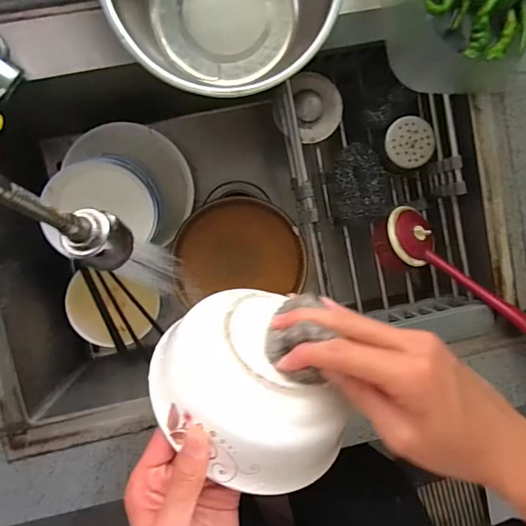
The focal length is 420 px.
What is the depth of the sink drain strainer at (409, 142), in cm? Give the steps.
Edges: (409, 115), (409, 170)
Real size: about 6.6 cm
Apparent size = 170 - 115 = 55 px
Distance = focal length * real size / apparent size = 420 * 6.6 / 55 = 50.4 cm
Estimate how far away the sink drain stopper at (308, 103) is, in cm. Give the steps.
Edges: (307, 71), (307, 145)
Real size: about 8.9 cm
Apparent size = 145 - 71 = 74 px
Distance = focal length * real size / apparent size = 420 * 8.9 / 74 = 50.5 cm
